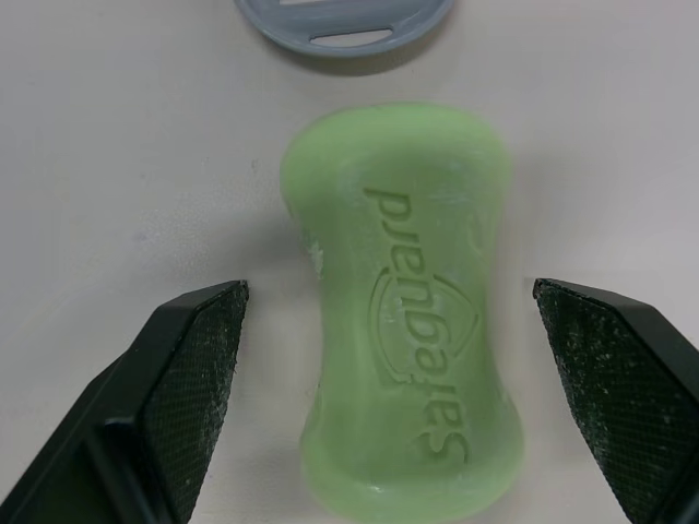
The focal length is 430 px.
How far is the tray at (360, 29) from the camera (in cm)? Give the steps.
Actual span ≈ 4.1 cm
Edge pixels: (255, 29), (434, 29)
Apparent span = 434 - 255 = 179 px
Depth = focal length · actual span / apparent span = 430 · 4.1 / 179 = 9.8 cm
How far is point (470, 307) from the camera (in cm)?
8.3
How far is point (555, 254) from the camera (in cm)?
10.3
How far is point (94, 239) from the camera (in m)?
0.100
